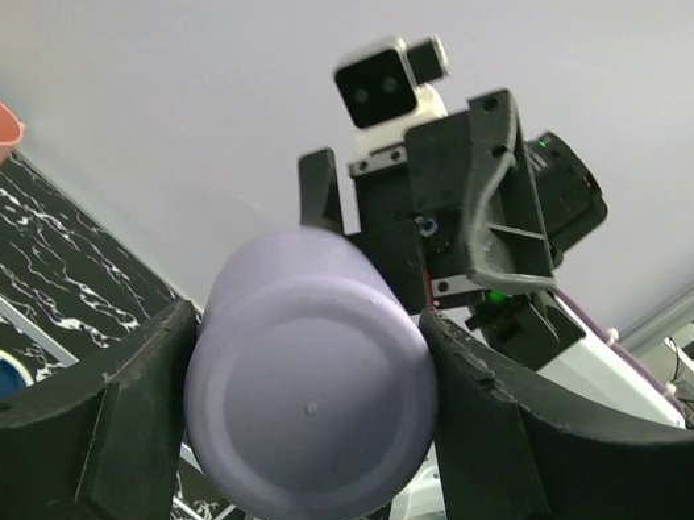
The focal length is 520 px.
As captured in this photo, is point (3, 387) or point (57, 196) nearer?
point (3, 387)

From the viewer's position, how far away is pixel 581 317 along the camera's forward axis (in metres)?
0.433

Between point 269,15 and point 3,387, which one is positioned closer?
point 3,387

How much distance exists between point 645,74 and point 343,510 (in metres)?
0.711

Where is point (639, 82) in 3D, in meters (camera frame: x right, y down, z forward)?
(0.365, -0.223, 0.655)

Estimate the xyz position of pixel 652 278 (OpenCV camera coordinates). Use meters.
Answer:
(0.430, 0.026, 0.741)

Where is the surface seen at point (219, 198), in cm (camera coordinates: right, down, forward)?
(-18.6, -9.0, 73.9)

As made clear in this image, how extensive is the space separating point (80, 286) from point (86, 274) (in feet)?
0.073

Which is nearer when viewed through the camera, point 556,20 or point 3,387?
point 3,387

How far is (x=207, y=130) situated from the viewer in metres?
0.707

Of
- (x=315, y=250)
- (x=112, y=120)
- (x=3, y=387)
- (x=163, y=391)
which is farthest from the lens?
(x=112, y=120)

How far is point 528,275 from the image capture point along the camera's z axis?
0.231 m

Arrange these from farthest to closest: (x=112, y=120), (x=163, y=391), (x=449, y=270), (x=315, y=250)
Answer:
(x=112, y=120) > (x=449, y=270) > (x=315, y=250) > (x=163, y=391)

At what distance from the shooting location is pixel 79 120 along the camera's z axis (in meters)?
0.712

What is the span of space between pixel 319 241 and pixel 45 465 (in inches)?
4.14

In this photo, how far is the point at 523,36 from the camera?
0.645 meters

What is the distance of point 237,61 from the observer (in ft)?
2.210

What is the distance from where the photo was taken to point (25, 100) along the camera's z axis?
2.322ft

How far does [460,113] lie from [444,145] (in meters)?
0.018

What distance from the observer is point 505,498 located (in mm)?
86

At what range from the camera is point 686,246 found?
723 mm

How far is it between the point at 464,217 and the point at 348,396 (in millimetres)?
103

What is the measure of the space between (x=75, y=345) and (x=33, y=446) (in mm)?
515
